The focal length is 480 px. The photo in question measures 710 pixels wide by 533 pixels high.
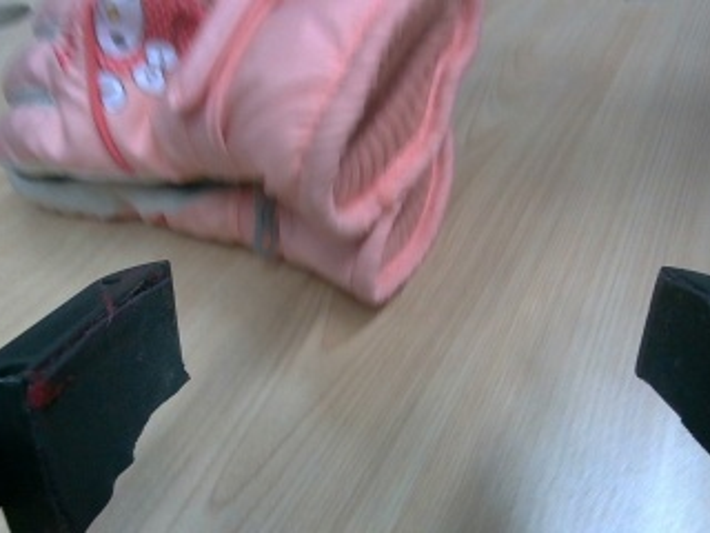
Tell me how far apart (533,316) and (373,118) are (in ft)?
0.289

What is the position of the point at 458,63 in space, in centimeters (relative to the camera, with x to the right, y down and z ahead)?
(3.5, -7.0, 16.4)

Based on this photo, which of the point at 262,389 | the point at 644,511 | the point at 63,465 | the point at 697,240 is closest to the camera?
the point at 63,465

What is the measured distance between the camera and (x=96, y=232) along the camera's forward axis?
0.211m

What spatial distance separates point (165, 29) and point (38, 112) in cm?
6.0

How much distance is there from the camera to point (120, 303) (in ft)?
0.237

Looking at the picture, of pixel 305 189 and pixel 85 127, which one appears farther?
pixel 85 127

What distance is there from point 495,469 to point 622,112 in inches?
7.90

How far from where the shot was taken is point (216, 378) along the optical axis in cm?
16.1

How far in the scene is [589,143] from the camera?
0.229 m

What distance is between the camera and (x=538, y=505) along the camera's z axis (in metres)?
0.129

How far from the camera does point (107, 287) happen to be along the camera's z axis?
0.249 feet

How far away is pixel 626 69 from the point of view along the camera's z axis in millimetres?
270

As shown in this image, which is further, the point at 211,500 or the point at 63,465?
the point at 211,500

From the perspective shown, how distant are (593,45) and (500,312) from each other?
0.701ft

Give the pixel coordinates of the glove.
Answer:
[338, 143]

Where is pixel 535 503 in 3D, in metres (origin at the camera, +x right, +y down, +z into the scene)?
(0.049, 0.065, 0.130)

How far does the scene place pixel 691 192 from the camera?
204mm
